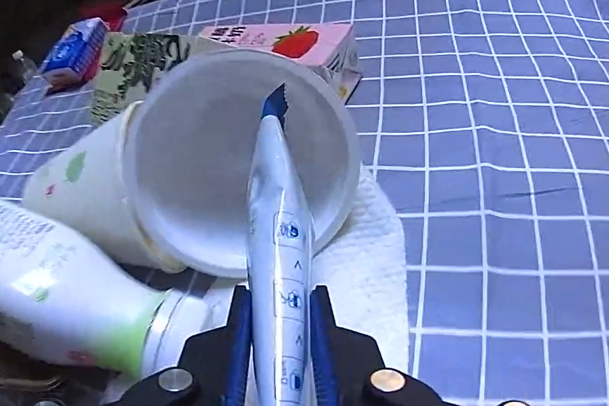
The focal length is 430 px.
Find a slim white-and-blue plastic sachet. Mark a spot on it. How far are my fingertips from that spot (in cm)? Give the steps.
Where the fingertips would meet: at (282, 313), depth: about 12.9 cm
Slim white-and-blue plastic sachet: at (274, 268), depth: about 11.9 cm
Ahead = object depth - fingertip depth = 11.9 - 12.9 = -1.0 cm
Right of the fingertips: about -0.2 cm
Down from the fingertips: about -1.6 cm
Straight-line distance = sqrt(ahead^2 + right^2 + down^2) = sqrt((-1.0)^2 + (-0.2)^2 + (-1.6)^2) = 1.9 cm
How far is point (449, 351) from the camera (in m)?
0.143
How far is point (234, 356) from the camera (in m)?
0.092
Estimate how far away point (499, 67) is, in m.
0.237
